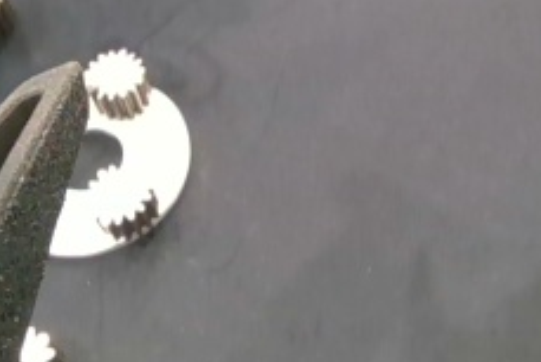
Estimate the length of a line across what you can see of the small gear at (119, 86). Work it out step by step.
True size ≈ 4.8 cm
Edges: (106, 52), (131, 116)
Apparent size = sqrt((131 - 106)^2 + (116 - 52)^2) = 69 px
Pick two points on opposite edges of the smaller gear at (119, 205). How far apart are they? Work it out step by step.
True size ≈ 4.7 cm
Edges: (89, 185), (152, 227)
Apparent size = sqrt((152 - 89)^2 + (227 - 185)^2) = 76 px
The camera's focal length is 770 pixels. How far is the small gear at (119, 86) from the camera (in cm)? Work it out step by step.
Depth = focal length * true size / apparent size = 770 * 4.8 / 69 = 53.6 cm
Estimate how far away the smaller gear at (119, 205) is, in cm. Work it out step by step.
Depth = focal length * true size / apparent size = 770 * 4.7 / 76 = 47.6 cm
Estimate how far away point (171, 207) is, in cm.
50.8
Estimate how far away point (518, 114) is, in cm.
53.3
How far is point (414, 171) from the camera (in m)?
0.512
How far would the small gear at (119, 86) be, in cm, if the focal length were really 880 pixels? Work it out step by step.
Depth = focal length * true size / apparent size = 880 * 4.8 / 69 = 61.2 cm
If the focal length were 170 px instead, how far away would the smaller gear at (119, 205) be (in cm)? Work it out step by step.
Depth = focal length * true size / apparent size = 170 * 4.7 / 76 = 10.5 cm
